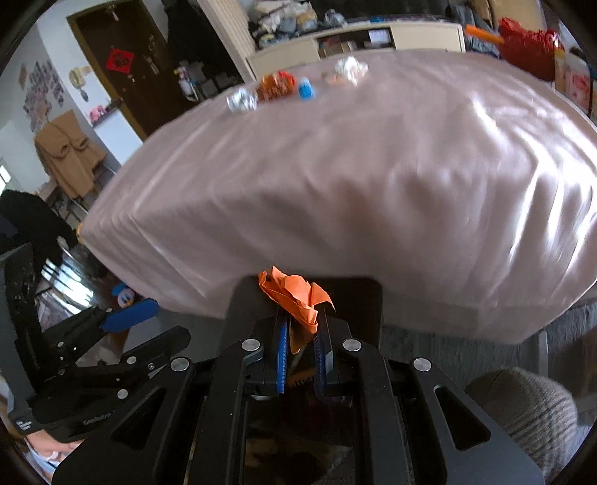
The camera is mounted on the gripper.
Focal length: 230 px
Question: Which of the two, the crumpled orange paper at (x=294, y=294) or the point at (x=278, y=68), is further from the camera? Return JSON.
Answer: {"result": "point at (x=278, y=68)"}

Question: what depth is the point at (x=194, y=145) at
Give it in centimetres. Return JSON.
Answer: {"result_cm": 29.2}

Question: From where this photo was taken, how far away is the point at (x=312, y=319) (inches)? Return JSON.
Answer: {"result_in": 3.8}

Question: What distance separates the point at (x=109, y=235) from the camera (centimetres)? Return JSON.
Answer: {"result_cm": 29.9}

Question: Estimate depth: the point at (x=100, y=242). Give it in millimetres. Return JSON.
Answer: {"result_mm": 336}

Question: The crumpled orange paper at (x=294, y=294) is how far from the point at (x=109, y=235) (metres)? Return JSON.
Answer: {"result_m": 0.382}

